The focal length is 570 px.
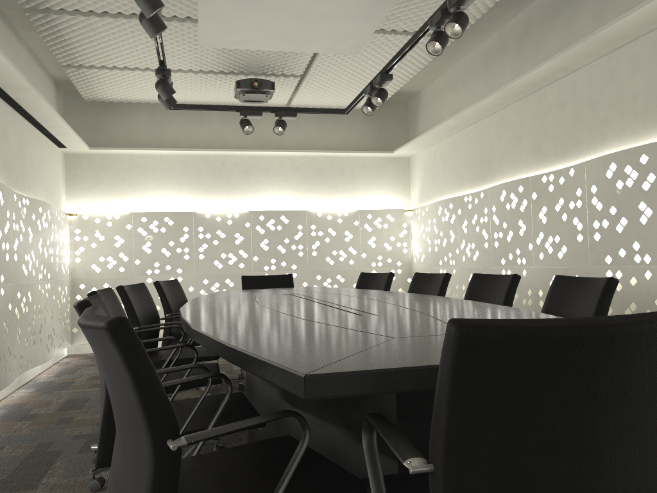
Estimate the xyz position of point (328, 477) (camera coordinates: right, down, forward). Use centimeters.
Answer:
(0, 48, 118)

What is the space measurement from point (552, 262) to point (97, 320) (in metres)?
3.41

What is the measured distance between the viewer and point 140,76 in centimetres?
493

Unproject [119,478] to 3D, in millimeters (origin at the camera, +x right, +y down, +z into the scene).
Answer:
(-402, 447, 1096)

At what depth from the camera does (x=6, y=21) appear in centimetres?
407

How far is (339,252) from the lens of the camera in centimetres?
636

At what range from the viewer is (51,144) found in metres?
5.25

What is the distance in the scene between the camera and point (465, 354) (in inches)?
28.6

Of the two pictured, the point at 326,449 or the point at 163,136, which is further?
the point at 163,136

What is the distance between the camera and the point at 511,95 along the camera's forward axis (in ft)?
13.7

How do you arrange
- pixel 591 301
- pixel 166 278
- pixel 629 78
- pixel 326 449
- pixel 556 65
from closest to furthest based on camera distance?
pixel 326 449, pixel 591 301, pixel 629 78, pixel 556 65, pixel 166 278

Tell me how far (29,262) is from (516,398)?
4.25 metres

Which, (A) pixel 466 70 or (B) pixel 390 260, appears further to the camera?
(B) pixel 390 260

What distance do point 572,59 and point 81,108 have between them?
15.3 ft

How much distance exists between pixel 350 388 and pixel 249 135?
5.52 meters

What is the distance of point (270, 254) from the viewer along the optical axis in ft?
19.8

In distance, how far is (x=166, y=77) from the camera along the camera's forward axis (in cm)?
351

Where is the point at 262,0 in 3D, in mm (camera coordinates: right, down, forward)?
(-332, -1227, 2846)

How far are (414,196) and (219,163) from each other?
2.20m

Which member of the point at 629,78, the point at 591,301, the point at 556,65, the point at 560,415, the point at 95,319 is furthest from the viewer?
the point at 556,65

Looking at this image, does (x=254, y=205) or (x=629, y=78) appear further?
(x=254, y=205)

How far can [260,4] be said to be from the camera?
2.89m

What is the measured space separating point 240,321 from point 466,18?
1819 mm
